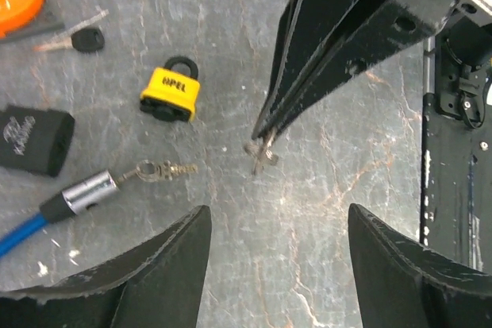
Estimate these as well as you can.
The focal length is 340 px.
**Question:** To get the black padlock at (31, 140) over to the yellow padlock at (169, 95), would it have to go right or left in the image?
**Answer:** Right

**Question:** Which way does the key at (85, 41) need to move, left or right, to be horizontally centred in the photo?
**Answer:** Right

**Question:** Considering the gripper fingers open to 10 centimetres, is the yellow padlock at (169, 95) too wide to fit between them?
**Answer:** No

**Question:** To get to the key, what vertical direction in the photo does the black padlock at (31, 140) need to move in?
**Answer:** Up

